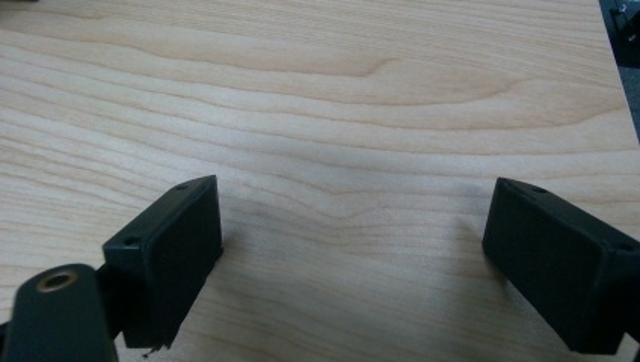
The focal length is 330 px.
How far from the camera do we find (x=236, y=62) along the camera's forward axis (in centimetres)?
13.9

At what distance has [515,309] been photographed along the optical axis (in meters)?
0.093

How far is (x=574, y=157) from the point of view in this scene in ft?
0.382

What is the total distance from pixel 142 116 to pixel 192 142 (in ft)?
0.080

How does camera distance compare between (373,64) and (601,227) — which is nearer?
(601,227)

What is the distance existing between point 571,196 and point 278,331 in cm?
10.4

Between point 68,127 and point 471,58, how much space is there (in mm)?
164

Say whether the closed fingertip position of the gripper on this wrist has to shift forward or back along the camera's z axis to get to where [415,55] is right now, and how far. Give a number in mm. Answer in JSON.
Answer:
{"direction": "forward", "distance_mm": 27}

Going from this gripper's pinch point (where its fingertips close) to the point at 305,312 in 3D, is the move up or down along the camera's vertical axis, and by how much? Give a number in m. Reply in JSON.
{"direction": "down", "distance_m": 0.031}

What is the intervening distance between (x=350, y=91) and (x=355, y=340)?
8.9 cm

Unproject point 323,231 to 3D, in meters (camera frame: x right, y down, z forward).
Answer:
(0.001, 0.016, 0.104)

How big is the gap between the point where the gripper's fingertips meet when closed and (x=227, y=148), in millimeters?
46

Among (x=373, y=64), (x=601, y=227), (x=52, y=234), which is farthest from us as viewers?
(x=373, y=64)

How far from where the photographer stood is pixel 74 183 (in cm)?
11.3

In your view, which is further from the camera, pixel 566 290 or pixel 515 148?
pixel 515 148

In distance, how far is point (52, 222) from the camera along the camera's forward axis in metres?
0.106

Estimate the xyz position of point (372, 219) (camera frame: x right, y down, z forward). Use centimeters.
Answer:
(1.7, 1.3, 10.6)

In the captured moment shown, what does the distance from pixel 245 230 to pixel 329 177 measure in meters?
0.033

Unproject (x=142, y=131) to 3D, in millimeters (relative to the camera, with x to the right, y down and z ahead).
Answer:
(-66, -18, 123)

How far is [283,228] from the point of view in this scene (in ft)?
0.344

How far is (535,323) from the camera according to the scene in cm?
9.2

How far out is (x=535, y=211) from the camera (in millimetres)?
72

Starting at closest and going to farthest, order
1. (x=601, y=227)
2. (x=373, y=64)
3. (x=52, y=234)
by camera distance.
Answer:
(x=601, y=227), (x=52, y=234), (x=373, y=64)

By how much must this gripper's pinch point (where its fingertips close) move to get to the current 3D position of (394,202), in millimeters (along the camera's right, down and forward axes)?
(16, 1, -4)

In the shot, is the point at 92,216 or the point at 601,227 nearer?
the point at 601,227

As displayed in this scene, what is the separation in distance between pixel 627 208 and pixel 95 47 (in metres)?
0.214

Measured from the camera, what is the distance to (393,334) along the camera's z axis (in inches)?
3.57
